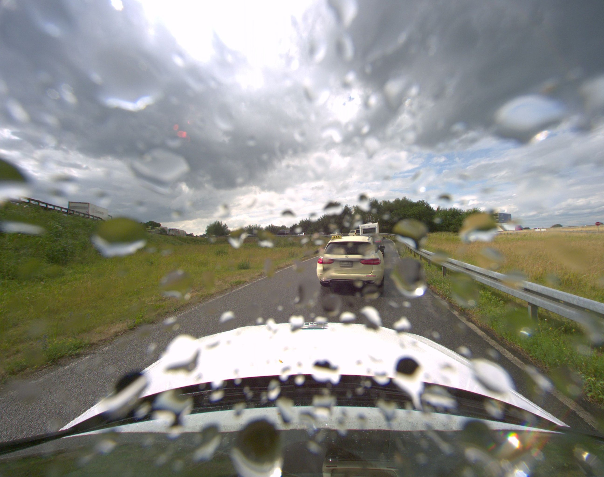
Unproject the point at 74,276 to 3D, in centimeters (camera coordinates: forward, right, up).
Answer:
(880, -903, -151)

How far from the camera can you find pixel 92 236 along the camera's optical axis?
22.5m

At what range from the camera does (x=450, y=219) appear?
62.3 metres

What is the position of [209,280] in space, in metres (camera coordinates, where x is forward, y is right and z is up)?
(8.46, -3.61, -1.60)

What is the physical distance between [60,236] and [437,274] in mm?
21814

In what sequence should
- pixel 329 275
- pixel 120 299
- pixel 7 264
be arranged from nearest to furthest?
pixel 329 275 < pixel 120 299 < pixel 7 264

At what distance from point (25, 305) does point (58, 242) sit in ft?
29.2

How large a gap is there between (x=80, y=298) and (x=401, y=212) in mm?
67023

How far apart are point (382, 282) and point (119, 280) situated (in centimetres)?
891

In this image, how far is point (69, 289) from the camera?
23.2 feet

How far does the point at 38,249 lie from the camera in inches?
450

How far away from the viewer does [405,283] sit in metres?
6.78

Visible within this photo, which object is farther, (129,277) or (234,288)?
(129,277)

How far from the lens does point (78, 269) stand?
9977 millimetres

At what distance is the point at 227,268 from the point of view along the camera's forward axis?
465 inches

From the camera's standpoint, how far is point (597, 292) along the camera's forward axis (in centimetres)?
511

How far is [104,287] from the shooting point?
7.03 meters

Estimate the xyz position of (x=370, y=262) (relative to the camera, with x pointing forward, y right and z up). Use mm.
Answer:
(5546, 1580, -623)

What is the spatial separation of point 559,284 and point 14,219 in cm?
2392

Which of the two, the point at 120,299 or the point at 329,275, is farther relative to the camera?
the point at 120,299

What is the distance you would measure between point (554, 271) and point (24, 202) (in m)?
39.1

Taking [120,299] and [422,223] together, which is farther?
[422,223]

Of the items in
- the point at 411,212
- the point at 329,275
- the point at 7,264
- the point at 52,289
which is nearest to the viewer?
the point at 329,275
